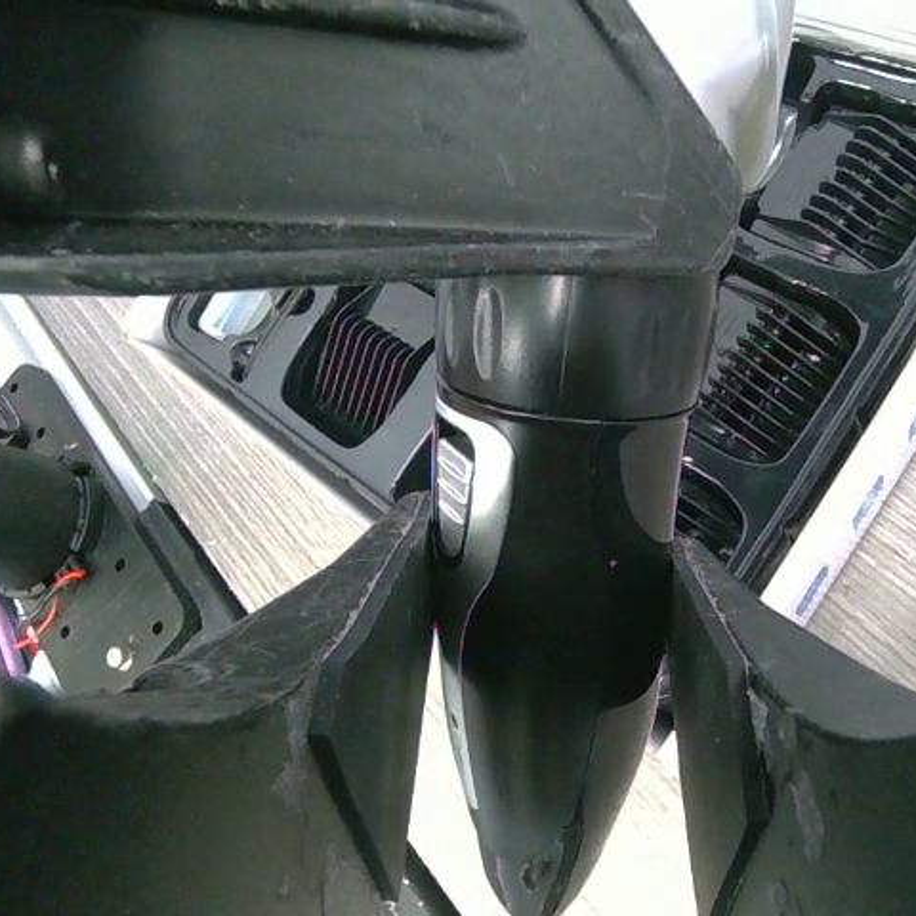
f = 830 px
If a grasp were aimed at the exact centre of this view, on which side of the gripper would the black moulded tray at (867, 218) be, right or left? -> right
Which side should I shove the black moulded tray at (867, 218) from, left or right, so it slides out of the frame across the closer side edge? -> left
